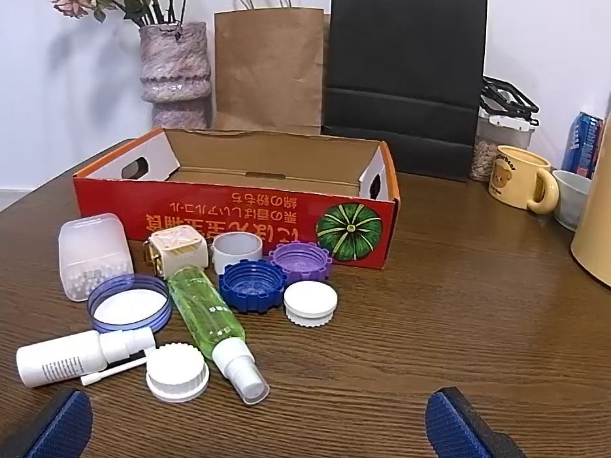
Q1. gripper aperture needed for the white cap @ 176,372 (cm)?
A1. 4.0 cm

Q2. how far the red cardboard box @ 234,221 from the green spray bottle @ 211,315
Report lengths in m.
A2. 0.129 m

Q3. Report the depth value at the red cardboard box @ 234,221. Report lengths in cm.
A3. 36.8 cm

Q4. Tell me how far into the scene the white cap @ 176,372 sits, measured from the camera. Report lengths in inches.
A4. 9.4 in

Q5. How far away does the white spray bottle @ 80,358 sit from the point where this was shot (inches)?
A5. 9.3 in

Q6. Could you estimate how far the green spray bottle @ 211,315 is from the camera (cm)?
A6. 26.4 cm

